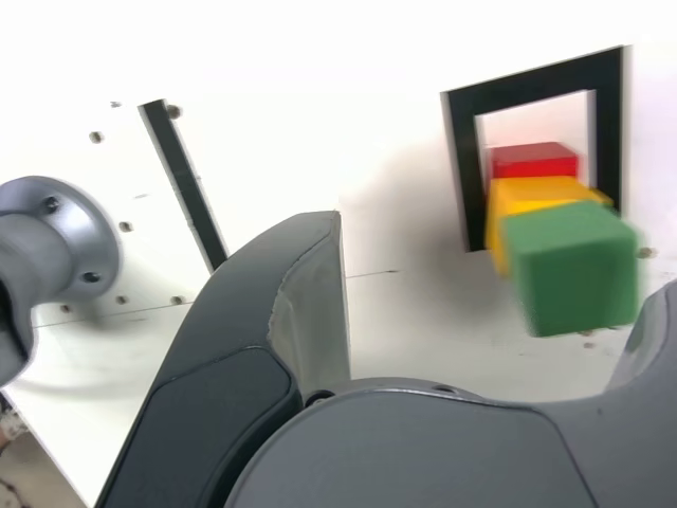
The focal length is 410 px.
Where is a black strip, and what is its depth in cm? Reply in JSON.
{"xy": [153, 111], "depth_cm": 27.3}
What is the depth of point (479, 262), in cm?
28.6
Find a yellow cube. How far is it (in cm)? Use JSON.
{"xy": [513, 196], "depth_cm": 19.8}
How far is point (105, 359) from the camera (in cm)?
38.0
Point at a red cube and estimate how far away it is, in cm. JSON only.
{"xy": [540, 159], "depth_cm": 21.7}
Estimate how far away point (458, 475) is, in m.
0.050
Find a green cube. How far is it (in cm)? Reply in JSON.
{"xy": [572, 253], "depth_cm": 15.5}
